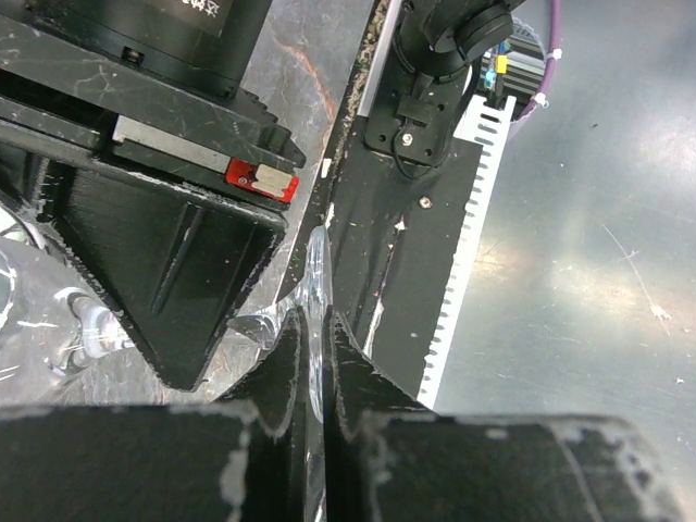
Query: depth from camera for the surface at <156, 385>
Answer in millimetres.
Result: It's about 371 mm away.
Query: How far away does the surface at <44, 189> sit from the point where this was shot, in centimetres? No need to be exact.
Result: Approximately 11 cm.
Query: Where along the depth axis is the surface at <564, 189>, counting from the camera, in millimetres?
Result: Maybe 412 mm.
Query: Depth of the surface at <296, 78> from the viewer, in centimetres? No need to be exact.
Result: Approximately 40 cm.
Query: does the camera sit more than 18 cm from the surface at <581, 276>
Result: yes
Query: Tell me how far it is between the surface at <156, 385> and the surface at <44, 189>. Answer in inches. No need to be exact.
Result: About 12 in apart.
